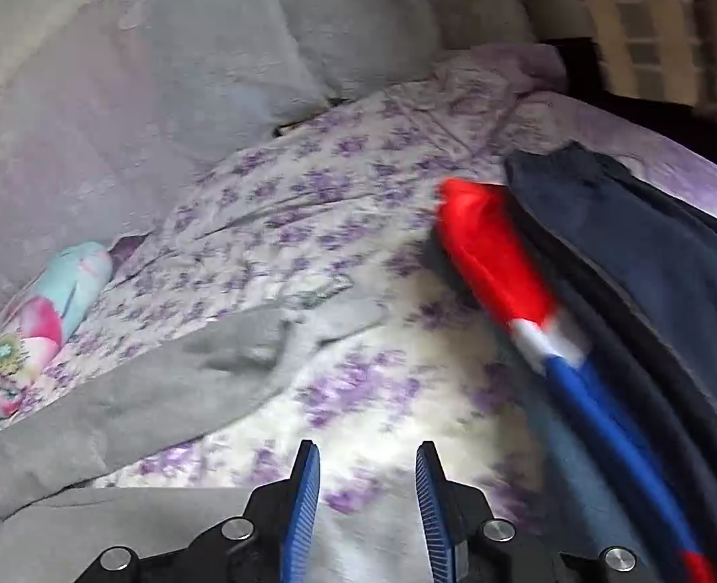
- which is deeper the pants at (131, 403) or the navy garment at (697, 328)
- Depth comparison of the pants at (131, 403) and the navy garment at (697, 328): the farther is the pants.
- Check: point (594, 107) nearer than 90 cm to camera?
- yep
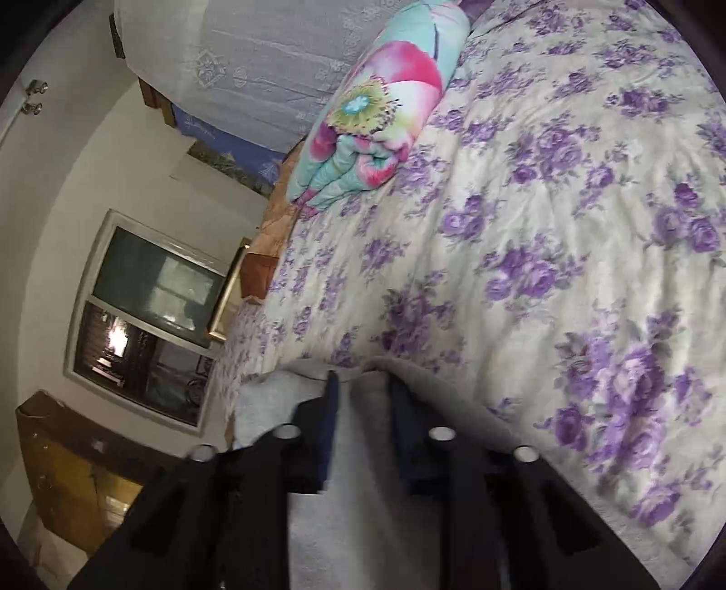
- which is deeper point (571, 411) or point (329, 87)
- Depth comparison of point (571, 411) and point (329, 87): the farther is point (329, 87).
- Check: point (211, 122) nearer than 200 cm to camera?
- yep
